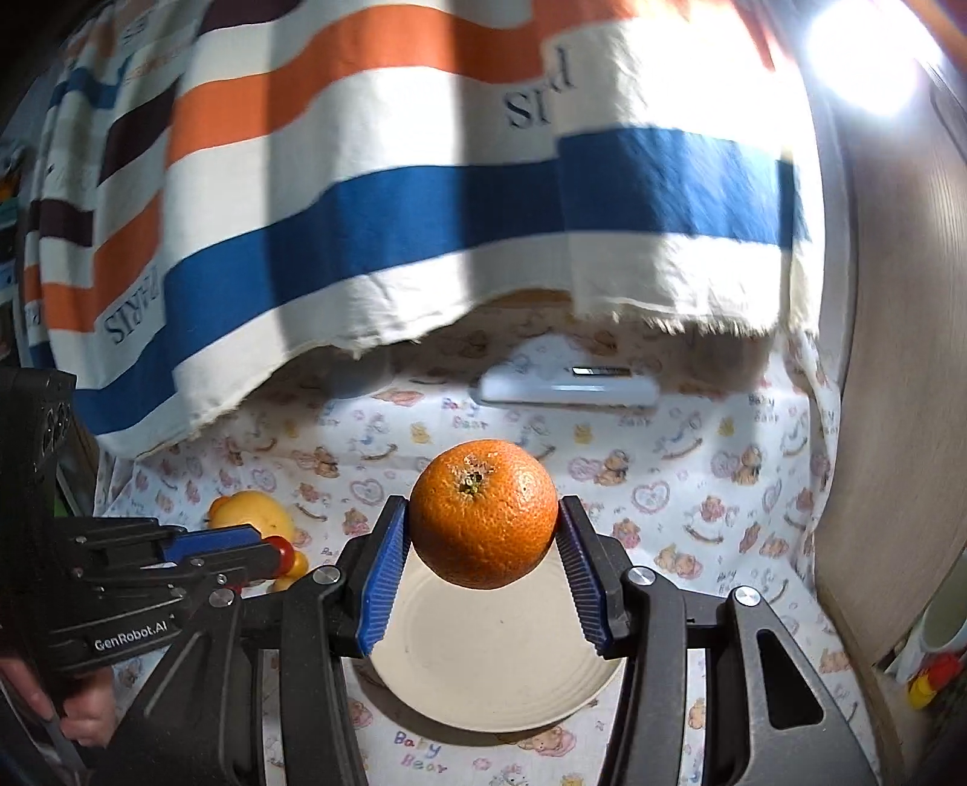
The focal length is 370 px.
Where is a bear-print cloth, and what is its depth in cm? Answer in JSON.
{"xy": [710, 484], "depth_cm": 28.3}
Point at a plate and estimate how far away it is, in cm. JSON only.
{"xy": [495, 661], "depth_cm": 21.9}
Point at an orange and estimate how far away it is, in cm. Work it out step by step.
Location: (485, 500)
Edge pixels: (410, 499), (553, 528)
Span in pixels = sqrt((553 - 410)^2 + (528 - 499)^2) = 146 px
True span ≈ 4.5 cm
Distance from the camera = focal length * true span / span in pixels = 370 * 4.5 / 146 = 11.4 cm
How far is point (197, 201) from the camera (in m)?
0.167
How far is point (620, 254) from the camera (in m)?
0.190
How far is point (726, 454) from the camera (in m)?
0.277
